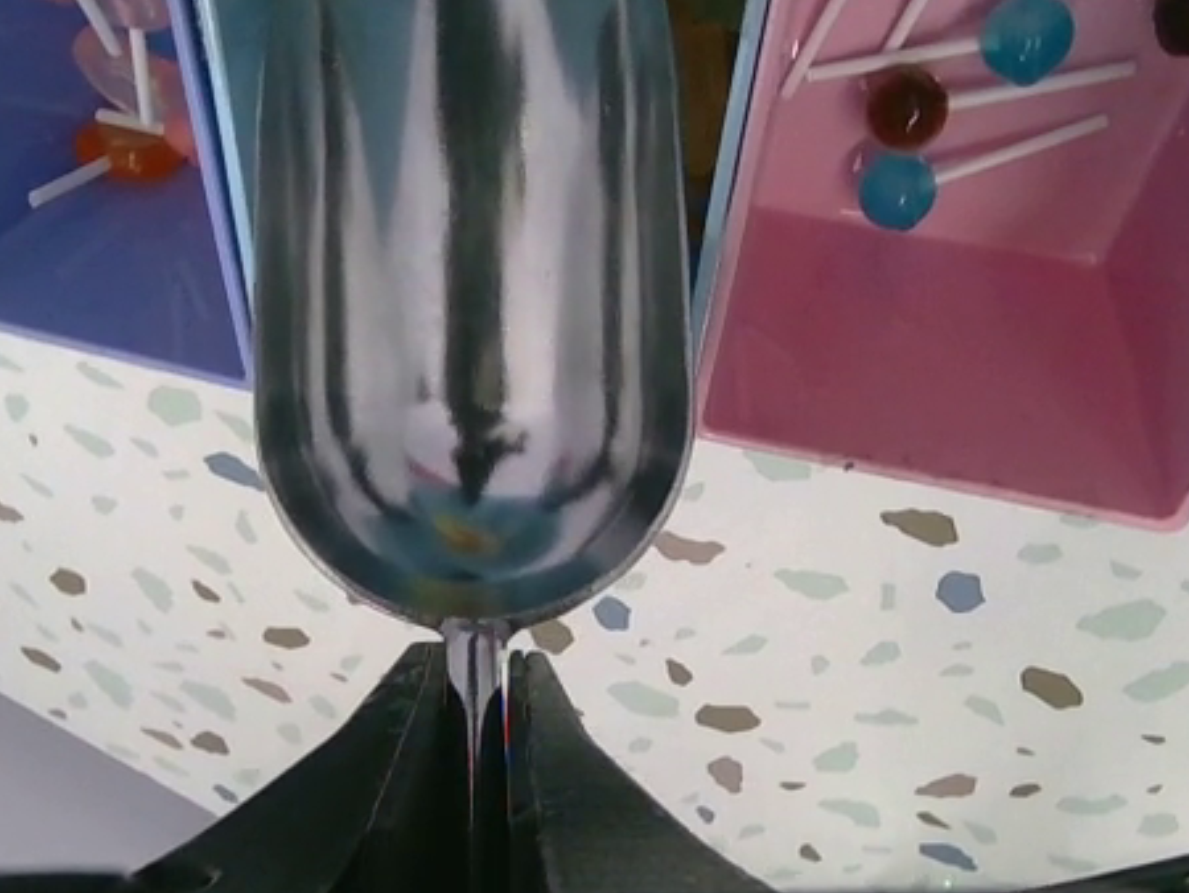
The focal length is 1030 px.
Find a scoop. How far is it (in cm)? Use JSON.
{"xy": [476, 334], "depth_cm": 11.4}
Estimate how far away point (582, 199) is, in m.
0.116
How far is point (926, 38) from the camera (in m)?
0.176
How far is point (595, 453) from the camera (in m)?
0.117
